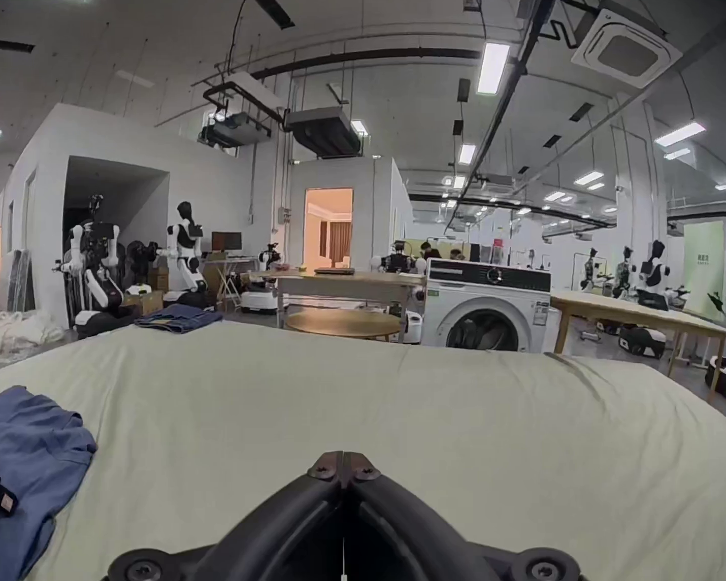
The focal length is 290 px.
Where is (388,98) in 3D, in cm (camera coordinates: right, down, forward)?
(74.1, -506.6, 660.7)

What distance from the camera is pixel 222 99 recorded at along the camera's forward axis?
433.6 cm

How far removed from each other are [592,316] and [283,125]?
6.166 m

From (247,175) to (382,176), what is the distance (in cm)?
299.7

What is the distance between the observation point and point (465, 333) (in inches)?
51.16

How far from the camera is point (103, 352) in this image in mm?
562

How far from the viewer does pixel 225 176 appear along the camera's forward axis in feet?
17.639

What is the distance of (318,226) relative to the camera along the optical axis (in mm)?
7179

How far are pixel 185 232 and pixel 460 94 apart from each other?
6954 mm

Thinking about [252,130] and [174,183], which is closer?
[174,183]

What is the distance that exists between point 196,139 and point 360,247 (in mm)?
4330

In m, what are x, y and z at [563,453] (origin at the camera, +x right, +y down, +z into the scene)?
(0.314, 0.233, 0.324)

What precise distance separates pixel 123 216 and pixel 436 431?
21.067 feet

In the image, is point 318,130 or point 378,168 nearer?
point 318,130

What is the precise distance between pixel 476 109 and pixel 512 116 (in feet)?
3.391

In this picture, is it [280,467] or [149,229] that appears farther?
[149,229]

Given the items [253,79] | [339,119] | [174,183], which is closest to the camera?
[253,79]

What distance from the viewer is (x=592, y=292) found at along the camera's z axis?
5.000 m

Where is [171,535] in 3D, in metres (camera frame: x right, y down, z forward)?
(-0.183, 0.229, 0.164)

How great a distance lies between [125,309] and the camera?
220.2 cm

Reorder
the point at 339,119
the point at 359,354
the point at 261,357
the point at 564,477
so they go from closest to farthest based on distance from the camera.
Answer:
1. the point at 564,477
2. the point at 261,357
3. the point at 359,354
4. the point at 339,119

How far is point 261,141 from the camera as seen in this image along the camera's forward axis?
567.6 cm

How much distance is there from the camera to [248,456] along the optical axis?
1.017 feet
